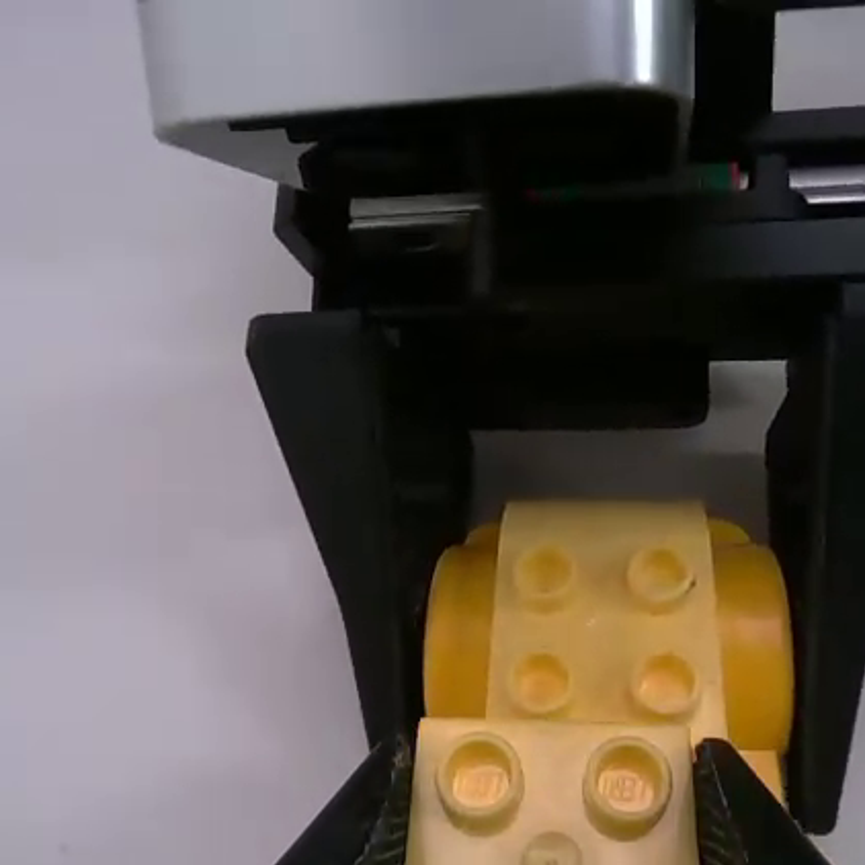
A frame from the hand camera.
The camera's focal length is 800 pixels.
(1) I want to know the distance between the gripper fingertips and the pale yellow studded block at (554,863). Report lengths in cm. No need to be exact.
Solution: 1 cm
